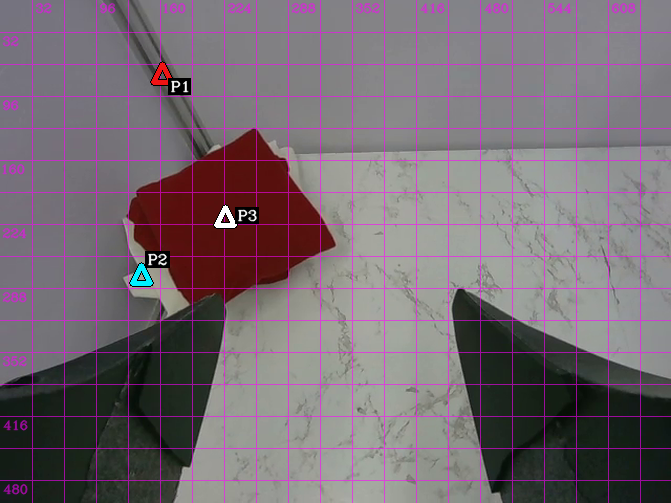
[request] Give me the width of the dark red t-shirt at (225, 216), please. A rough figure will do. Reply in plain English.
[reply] Somewhere near 19 cm.
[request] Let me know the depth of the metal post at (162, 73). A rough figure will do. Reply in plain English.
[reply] It's about 61 cm away.
